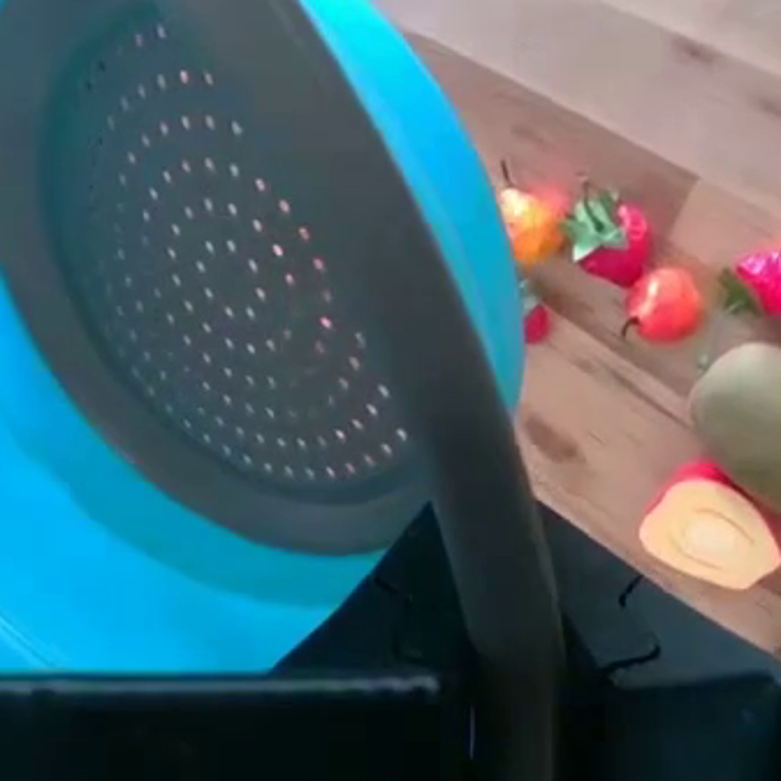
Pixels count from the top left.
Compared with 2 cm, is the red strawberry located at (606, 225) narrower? no
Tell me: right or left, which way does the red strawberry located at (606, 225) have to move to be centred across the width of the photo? left
